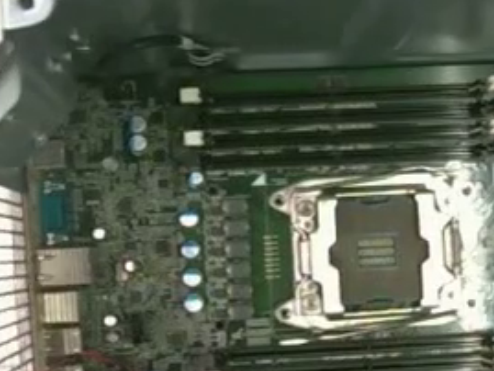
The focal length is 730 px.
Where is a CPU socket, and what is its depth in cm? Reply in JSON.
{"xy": [377, 239], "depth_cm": 36.0}
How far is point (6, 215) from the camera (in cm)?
29.0
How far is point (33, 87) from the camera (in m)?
0.247
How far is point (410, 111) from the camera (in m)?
0.357
